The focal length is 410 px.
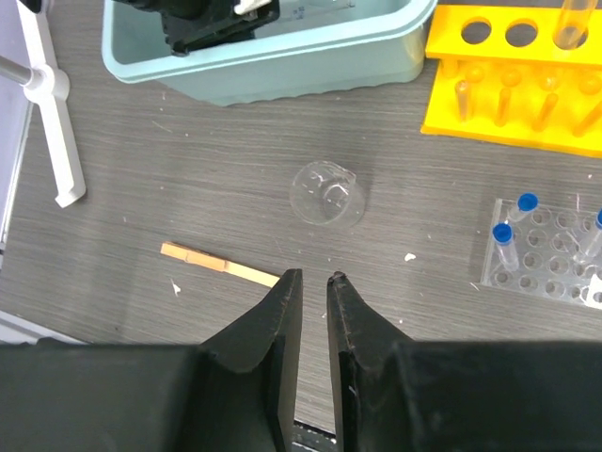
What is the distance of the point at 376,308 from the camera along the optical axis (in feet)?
1.317

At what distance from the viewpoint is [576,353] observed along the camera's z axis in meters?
0.032

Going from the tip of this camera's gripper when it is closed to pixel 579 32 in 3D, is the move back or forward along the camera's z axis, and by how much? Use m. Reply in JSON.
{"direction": "forward", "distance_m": 0.117}

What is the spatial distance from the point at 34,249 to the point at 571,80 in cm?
68.8

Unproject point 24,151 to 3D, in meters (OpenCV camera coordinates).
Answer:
(-0.412, -0.112, 0.624)

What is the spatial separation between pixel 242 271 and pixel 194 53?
0.749 ft

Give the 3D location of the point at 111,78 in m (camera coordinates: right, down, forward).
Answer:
(-0.258, -0.201, 0.568)

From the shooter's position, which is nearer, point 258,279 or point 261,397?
point 261,397

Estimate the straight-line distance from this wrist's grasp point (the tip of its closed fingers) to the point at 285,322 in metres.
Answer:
0.054

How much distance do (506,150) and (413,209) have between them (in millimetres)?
101

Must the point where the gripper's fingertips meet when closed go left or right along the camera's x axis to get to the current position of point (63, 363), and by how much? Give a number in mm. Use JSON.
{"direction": "left", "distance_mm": 24}

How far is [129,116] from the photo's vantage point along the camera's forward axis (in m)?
0.550

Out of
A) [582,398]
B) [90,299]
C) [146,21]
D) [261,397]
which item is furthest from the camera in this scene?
[90,299]

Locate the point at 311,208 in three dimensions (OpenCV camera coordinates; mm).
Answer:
(12, -18, 433)

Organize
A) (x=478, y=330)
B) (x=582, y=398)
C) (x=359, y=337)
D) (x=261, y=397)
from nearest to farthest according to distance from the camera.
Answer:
(x=582, y=398) → (x=261, y=397) → (x=359, y=337) → (x=478, y=330)

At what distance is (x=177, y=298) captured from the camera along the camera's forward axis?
495 mm

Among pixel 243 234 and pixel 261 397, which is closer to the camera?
pixel 261 397

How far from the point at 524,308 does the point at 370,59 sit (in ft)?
0.836

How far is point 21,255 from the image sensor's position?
1.997 ft

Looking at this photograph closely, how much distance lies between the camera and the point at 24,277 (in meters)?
0.602

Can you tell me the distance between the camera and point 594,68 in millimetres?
272

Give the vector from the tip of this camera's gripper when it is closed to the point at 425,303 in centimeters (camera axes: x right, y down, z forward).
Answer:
(11.5, 5.5, 23.4)

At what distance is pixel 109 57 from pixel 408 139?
0.944 feet

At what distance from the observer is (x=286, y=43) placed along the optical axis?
30.2 cm

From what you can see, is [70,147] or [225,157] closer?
[225,157]

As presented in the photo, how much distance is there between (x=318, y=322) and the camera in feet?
1.390

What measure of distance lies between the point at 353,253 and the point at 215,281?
6.58 inches
